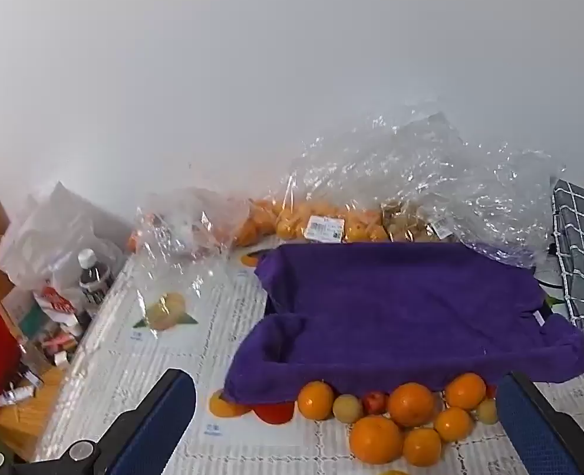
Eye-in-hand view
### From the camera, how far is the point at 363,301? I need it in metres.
0.426

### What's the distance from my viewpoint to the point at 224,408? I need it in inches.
12.4

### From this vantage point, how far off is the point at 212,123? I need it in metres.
0.587

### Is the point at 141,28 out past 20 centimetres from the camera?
Yes

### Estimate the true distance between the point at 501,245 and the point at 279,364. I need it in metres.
0.341

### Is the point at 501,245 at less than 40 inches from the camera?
Yes

